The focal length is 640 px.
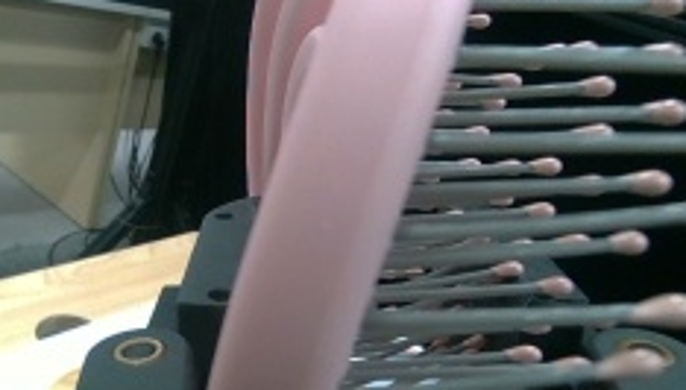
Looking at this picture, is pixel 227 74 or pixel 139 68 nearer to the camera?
pixel 227 74

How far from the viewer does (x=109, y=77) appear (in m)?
1.759

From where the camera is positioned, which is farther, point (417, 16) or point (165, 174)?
point (165, 174)

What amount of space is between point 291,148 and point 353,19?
1.1cm

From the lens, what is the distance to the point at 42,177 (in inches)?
76.92

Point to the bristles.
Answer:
[576, 250]

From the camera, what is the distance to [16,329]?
0.440 m

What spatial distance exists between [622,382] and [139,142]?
6.209 ft

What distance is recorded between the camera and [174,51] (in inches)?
57.97

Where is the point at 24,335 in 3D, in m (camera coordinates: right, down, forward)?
(-0.232, 0.102, 0.438)

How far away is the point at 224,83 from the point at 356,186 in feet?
4.796

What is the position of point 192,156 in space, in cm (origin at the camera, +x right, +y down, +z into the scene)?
(-36.8, -9.2, 152.6)

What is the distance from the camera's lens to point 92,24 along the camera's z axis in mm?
1651

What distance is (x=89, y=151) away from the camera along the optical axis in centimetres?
181.3

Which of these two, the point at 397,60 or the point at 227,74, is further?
the point at 227,74

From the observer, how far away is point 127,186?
6.186 feet

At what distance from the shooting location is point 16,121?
5.183 ft

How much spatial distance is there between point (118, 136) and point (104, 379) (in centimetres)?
185.2
